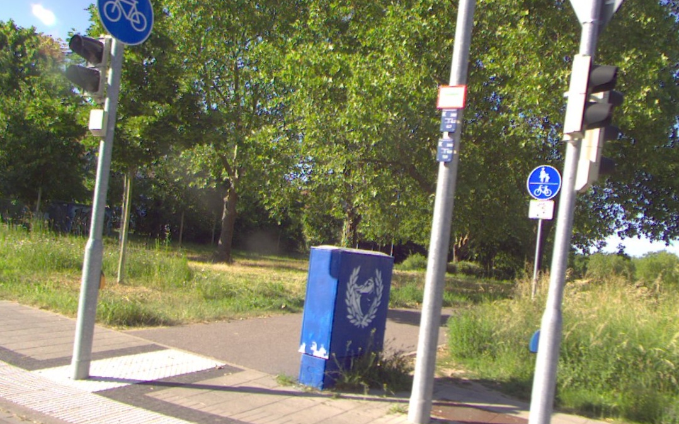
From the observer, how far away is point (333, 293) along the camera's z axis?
6229 mm

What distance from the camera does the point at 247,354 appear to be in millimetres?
7517

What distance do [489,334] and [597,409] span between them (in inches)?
97.5

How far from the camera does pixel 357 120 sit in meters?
13.9

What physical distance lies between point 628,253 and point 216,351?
19762 millimetres

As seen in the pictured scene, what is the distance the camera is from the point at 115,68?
232 inches

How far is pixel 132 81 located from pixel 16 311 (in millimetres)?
4778

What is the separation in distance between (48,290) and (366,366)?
6.64 meters

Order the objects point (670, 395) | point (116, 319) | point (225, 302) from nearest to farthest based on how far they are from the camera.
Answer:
point (670, 395) < point (116, 319) < point (225, 302)

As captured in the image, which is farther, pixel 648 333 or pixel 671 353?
pixel 648 333

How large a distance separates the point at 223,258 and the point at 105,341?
18201 millimetres

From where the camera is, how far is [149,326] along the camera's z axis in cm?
867

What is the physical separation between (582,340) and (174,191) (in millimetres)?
28203

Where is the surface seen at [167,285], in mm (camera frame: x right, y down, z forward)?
(-3642, 1505, 13035)

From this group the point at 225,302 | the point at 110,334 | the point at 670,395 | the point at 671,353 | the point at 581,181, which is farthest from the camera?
the point at 225,302

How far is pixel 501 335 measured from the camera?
856cm

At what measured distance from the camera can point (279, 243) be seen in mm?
52692

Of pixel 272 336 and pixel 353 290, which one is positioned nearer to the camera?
pixel 353 290

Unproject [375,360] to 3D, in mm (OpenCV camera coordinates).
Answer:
(385, 1553, 6648)

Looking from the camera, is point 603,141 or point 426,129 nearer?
point 603,141

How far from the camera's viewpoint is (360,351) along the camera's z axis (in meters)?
6.36

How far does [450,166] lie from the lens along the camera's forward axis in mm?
5610

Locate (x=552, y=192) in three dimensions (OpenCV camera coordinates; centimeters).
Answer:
(373, -32, 1099)
